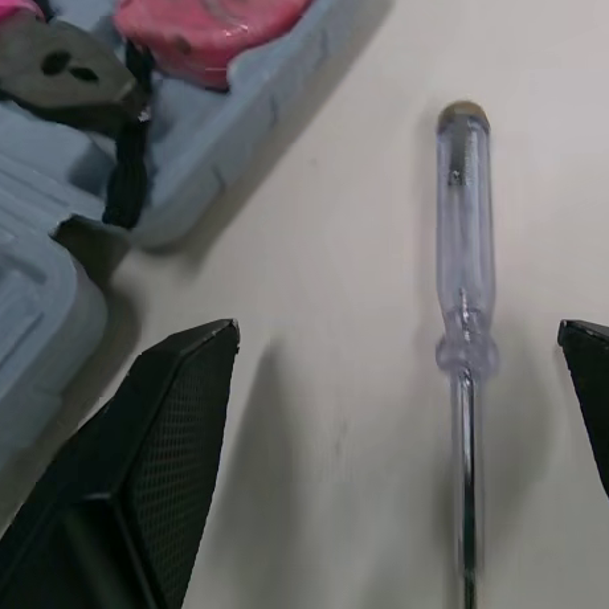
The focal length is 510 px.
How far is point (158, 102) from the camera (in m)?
0.14
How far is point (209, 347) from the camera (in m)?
0.09
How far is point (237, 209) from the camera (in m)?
0.13
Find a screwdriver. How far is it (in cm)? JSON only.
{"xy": [466, 351], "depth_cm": 10.7}
